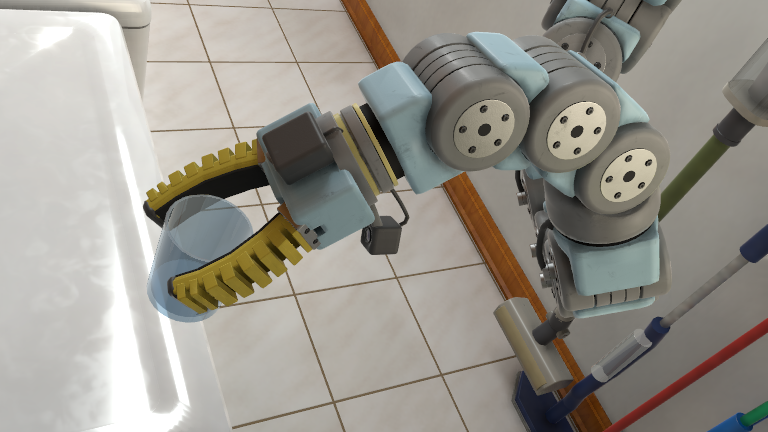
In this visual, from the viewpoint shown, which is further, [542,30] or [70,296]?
[542,30]

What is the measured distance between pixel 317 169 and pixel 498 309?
4.787ft

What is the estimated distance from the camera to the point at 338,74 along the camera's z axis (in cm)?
257.1

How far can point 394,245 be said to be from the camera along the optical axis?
52.1cm

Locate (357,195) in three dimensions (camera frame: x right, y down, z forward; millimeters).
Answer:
(-17, -13, 436)

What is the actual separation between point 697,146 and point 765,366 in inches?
19.04

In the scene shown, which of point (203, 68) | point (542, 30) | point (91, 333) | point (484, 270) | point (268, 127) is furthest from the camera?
point (203, 68)

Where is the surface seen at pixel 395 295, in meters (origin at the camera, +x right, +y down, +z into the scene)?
(0.033, 0.230, 1.996)

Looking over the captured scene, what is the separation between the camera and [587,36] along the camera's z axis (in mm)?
700

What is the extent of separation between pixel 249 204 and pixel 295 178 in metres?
1.64

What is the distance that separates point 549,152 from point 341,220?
14.7cm

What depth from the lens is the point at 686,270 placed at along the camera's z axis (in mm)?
1571

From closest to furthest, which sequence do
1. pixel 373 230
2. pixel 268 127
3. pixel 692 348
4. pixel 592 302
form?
pixel 268 127
pixel 373 230
pixel 592 302
pixel 692 348

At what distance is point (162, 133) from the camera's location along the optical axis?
6.908ft

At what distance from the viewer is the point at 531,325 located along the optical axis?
1.79 metres

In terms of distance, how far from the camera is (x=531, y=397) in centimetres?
188.7

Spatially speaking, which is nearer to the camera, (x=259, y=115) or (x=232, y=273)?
(x=232, y=273)

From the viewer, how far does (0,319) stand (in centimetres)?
64.6

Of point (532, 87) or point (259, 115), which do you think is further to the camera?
point (259, 115)

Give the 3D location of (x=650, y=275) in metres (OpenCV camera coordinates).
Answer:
(0.219, 0.049, 0.565)

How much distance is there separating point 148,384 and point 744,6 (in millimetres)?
1335

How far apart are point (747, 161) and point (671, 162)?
185mm

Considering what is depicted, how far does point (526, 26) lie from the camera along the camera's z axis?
6.414ft
